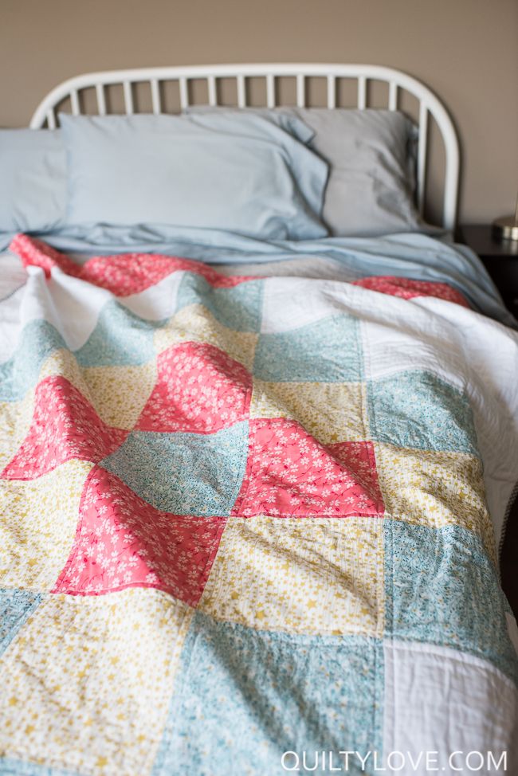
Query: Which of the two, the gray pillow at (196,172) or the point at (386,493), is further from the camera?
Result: the gray pillow at (196,172)
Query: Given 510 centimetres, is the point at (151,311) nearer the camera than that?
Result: yes
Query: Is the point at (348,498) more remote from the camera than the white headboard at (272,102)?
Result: no
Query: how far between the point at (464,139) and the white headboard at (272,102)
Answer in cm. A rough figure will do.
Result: 63 centimetres
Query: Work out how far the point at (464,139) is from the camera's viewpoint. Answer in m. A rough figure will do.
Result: 3.47 metres
